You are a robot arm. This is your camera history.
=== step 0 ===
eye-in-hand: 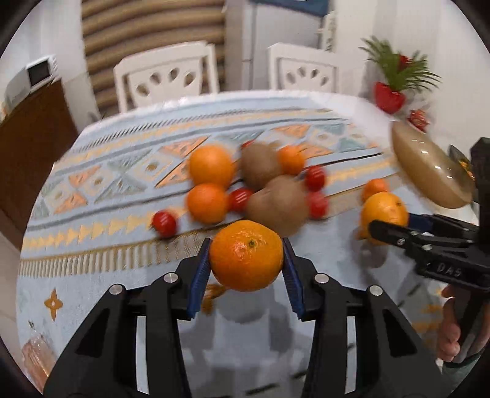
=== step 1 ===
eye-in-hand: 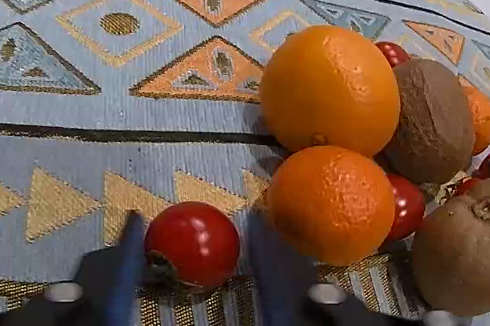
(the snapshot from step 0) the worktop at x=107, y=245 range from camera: 17 centimetres
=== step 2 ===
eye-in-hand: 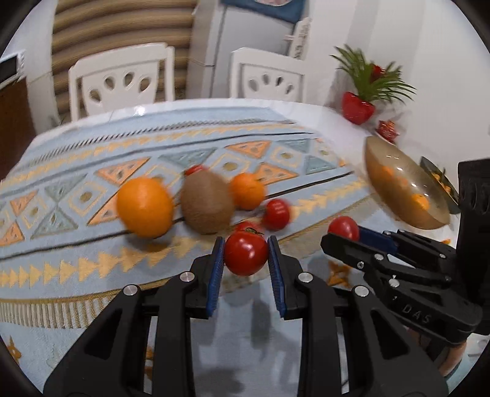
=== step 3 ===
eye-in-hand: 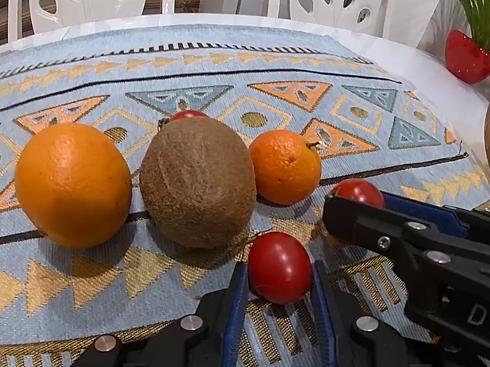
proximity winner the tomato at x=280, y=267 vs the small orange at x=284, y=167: the tomato
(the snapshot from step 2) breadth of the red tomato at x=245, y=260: 3 centimetres
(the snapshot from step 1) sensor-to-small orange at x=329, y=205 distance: 11 centimetres
